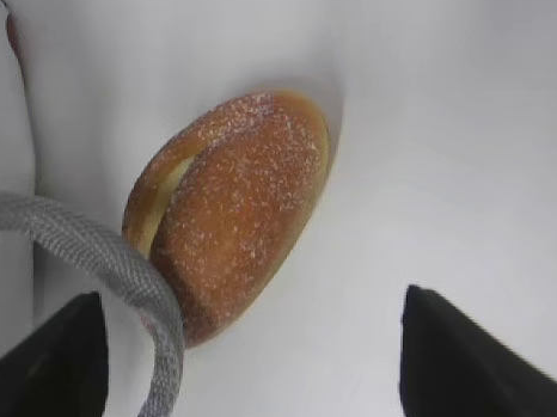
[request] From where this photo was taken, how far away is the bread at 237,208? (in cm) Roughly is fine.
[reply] 21 centimeters
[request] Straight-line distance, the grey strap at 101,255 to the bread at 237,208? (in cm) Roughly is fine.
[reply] 5 centimeters
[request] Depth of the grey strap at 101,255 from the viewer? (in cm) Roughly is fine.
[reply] 18 centimeters
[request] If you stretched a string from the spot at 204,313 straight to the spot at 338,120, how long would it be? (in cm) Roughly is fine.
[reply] 10 centimeters
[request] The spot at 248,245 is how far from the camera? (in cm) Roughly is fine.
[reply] 21 centimeters
